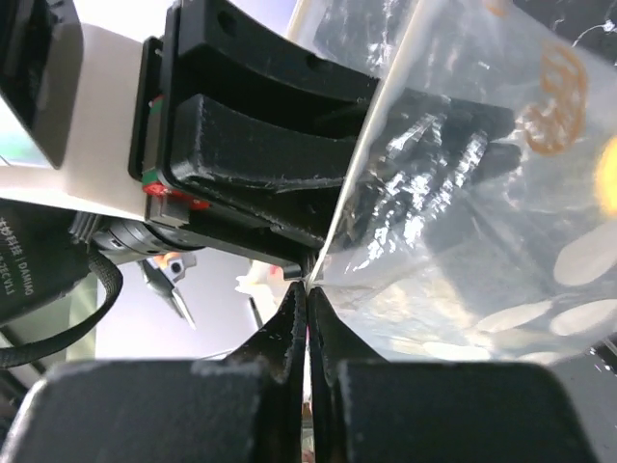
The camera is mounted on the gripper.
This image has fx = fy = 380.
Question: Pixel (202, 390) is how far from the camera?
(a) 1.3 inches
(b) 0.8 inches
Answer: a

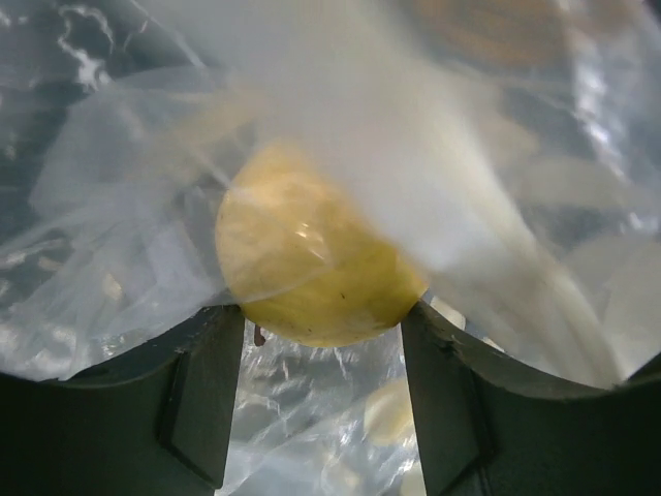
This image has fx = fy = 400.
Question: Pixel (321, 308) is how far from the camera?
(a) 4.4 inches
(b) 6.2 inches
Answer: a

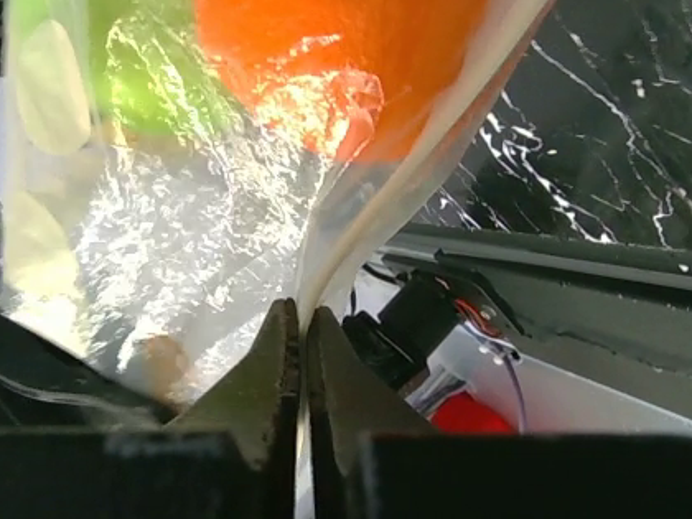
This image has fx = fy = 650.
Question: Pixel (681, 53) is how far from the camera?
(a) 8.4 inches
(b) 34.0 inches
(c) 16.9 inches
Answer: a

